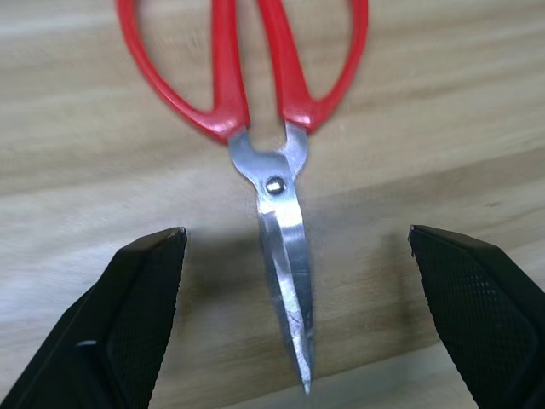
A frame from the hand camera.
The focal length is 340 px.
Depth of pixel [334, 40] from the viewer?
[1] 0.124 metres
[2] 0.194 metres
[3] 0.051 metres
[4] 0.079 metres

1

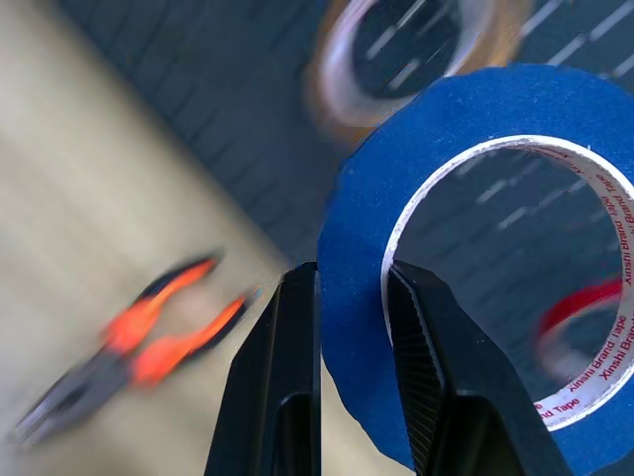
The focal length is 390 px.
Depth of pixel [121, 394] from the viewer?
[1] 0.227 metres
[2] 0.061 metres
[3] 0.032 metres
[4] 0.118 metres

1

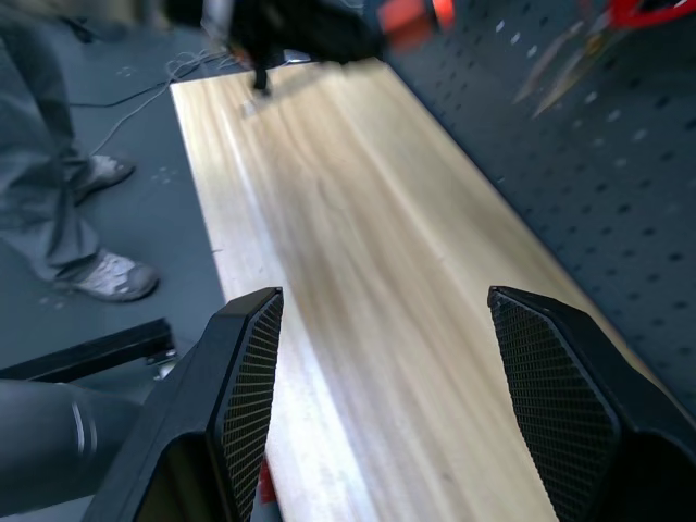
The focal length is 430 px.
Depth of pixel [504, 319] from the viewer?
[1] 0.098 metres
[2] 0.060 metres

1

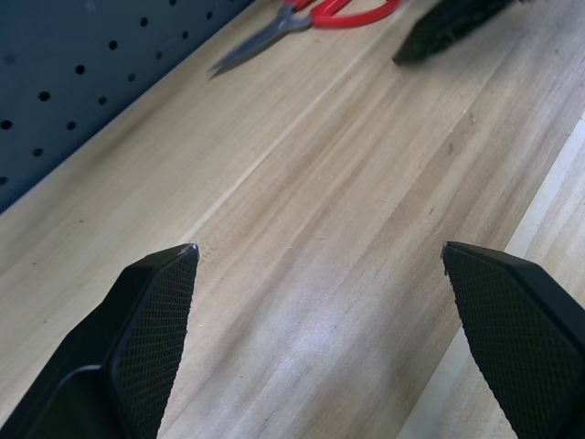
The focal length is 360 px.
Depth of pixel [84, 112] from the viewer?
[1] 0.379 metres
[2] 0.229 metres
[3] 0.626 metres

2

